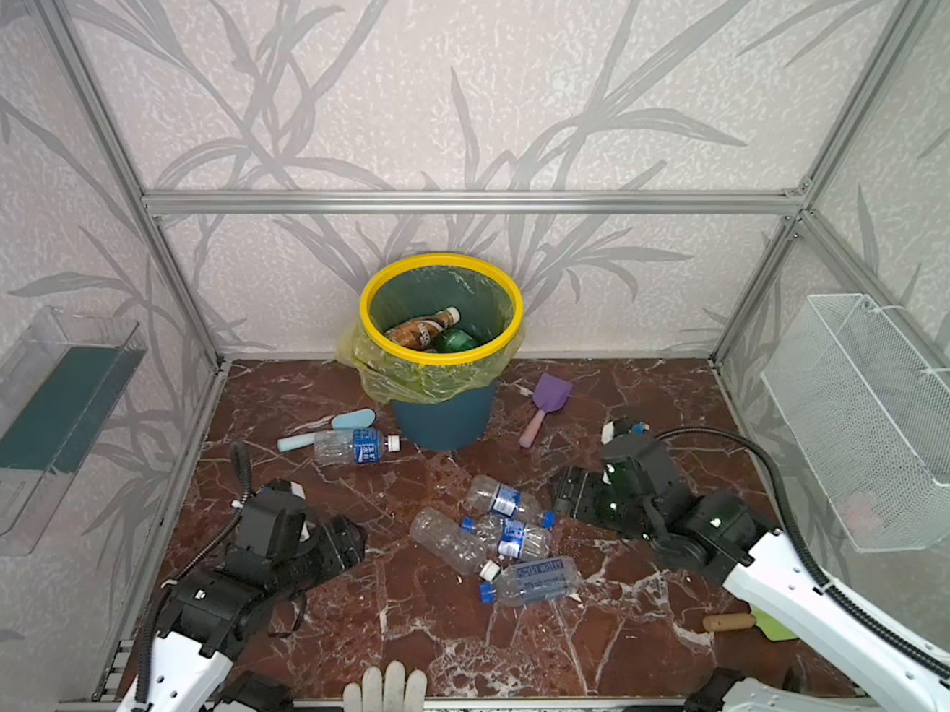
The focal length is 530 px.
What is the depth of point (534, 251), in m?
1.086
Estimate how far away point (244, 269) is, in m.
1.101
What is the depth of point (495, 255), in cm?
108.7
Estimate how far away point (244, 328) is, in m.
1.226
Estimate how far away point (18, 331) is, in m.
0.716
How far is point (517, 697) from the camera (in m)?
0.790
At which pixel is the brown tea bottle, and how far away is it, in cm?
(412, 334), 97.8 cm
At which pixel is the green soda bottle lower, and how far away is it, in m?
(446, 341), 1.031 m
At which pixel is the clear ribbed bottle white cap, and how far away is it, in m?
(464, 549), 0.877 m
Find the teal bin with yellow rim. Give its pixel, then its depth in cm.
(462, 424), 111.3 cm
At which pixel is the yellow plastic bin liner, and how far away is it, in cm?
(397, 382), 88.1 cm
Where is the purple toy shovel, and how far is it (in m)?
(552, 393), 1.167 m
